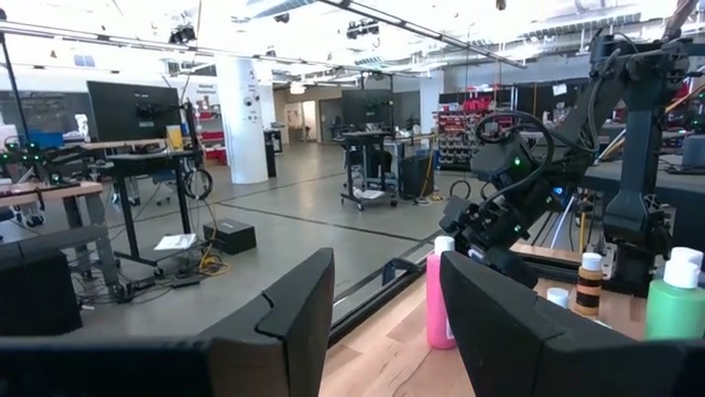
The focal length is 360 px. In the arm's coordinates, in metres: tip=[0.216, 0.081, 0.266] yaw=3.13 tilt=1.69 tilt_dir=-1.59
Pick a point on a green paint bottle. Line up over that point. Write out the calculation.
Green paint bottle: pixel (676, 297)
Spot straight below the gripper: below the image
Offset right in the image ~ 0.318 m
Offset up in the image ~ 0.241 m
Image right, in the arm's axes = (cos(yaw), sin(yaw)) = (cos(3.13), sin(3.13)) = (-1.000, 0.012)
Image up, in the arm's axes = (-sin(yaw), cos(yaw)) = (-0.012, -1.000)
Move = offset right * image right + offset up * image up = 0.318 * (-1.000, 0.012) + 0.241 * (-0.012, -1.000) = (-0.321, -0.237) m
New position = tip + move = (0.216, 0.081) + (-0.321, -0.237) = (-0.105, -0.156) m
Length of the move = sqrt((-0.321)**2 + (-0.237)**2) = 0.399 m
Already lined up (within 0.02 m)? 0.399 >= 0.02, so no
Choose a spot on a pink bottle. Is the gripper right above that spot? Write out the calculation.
Pink bottle: pixel (438, 334)
Spot straight below the gripper: below the image
Offset right in the image ~ 0.083 m
Offset up in the image ~ 0.322 m
Image right, in the arm's axes = (cos(yaw), sin(yaw)) = (cos(3.13), sin(3.13)) = (-1.000, 0.012)
Image up, in the arm's axes = (-sin(yaw), cos(yaw)) = (-0.012, -1.000)
Move = offset right * image right + offset up * image up = 0.083 * (-1.000, 0.012) + 0.322 * (-0.012, -1.000) = (-0.087, -0.321) m
New position = tip + move = (0.216, 0.081) + (-0.087, -0.321) = (0.129, -0.240) m
Length of the move = sqrt((-0.087)**2 + (-0.321)**2) = 0.333 m
Lined up (within 0.02 m)? 0.333 >= 0.02, so no
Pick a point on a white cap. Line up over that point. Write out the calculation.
White cap: pixel (681, 275)
Spot straight below the gripper: below the image
Offset right in the image ~ 0.332 m
Offset up in the image ~ 0.255 m
Image right, in the arm's axes = (cos(yaw), sin(yaw)) = (cos(3.13), sin(3.13)) = (-1.000, 0.012)
Image up, in the arm's axes = (-sin(yaw), cos(yaw)) = (-0.012, -1.000)
Move = offset right * image right + offset up * image up = 0.332 * (-1.000, 0.012) + 0.255 * (-0.012, -1.000) = (-0.335, -0.251) m
New position = tip + move = (0.216, 0.081) + (-0.335, -0.251) = (-0.119, -0.170) m
Length of the move = sqrt((-0.335)**2 + (-0.251)**2) = 0.419 m
Already lined up (within 0.02 m)? 0.419 >= 0.02, so no
